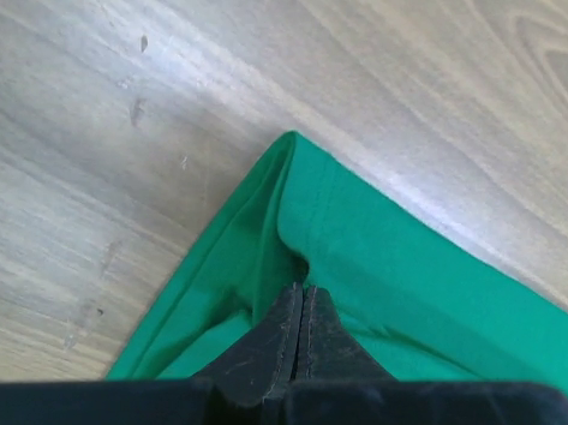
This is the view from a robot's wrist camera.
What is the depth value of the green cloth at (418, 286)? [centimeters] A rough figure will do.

23

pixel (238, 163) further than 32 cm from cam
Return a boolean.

False

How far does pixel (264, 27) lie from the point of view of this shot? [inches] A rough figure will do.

8

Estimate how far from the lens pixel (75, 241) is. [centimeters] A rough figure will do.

20

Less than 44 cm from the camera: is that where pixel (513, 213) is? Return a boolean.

True

